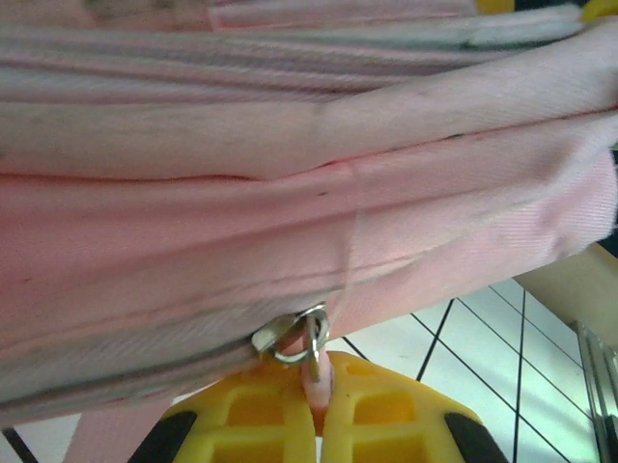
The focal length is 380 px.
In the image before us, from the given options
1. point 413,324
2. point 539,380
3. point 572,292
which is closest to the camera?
point 413,324

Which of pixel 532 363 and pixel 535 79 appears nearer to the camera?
pixel 535 79

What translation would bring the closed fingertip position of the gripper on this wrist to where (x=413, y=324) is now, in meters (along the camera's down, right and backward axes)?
(0.055, 0.103, -0.280)

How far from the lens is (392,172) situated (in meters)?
0.08

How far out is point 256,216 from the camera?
0.07 meters

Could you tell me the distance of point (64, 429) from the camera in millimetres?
171

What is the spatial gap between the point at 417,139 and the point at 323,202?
0.076ft

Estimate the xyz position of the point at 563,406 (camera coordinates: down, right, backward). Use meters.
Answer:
(0.189, 0.279, -0.412)

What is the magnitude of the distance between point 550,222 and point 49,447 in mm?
208

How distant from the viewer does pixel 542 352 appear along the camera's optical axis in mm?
476

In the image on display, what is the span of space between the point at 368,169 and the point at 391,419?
0.05 m

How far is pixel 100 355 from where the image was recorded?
6.8 centimetres

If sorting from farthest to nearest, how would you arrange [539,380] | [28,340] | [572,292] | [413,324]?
[572,292] > [539,380] > [413,324] > [28,340]

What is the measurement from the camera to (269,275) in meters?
0.07

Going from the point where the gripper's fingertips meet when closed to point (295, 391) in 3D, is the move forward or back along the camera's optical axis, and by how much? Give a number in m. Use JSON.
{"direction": "back", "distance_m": 0.022}

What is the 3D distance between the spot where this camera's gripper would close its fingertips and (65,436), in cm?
14.5

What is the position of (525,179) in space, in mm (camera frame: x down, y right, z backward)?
(-12, 47, -81)

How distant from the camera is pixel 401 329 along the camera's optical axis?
358mm

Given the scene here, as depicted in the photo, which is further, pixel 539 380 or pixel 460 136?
pixel 539 380

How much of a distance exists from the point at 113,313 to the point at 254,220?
0.03 metres

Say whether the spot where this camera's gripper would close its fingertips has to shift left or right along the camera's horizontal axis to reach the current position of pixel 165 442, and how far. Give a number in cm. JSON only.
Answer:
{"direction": "left", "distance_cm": 2.2}

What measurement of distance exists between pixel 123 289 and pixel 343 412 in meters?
0.04

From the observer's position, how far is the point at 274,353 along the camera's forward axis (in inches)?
2.94

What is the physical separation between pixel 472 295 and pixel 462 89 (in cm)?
46.2

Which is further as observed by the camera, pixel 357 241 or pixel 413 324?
pixel 413 324

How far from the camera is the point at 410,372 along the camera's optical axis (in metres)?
0.32

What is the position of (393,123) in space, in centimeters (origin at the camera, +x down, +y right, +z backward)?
(-2.1, 1.7, -7.3)
